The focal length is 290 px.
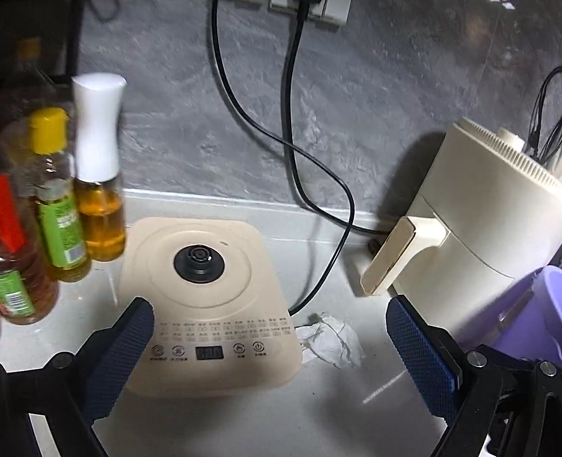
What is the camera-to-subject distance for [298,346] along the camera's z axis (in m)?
0.26

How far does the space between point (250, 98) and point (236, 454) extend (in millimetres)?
355

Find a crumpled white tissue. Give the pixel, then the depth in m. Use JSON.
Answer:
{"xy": [333, 339], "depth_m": 0.288}

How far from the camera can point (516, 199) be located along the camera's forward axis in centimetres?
22.5

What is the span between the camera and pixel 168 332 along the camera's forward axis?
23.6cm

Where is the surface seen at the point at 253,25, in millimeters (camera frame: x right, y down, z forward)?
(-27, -214, 256)

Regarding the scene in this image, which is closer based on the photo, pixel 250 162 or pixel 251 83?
pixel 251 83

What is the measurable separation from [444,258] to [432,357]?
0.28 m

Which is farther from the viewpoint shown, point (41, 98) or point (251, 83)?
point (251, 83)

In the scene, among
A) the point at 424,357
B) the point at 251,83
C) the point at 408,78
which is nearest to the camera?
the point at 424,357

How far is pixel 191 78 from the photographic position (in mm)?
279

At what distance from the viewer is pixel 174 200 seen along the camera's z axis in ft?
1.18

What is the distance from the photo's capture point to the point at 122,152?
31.1 cm

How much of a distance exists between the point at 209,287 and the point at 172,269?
1.77 inches

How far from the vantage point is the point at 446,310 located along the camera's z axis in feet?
1.02

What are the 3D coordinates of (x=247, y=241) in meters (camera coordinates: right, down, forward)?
(-0.042, 0.016, 0.364)

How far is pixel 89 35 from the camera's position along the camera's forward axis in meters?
0.21

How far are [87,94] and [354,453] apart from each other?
400mm
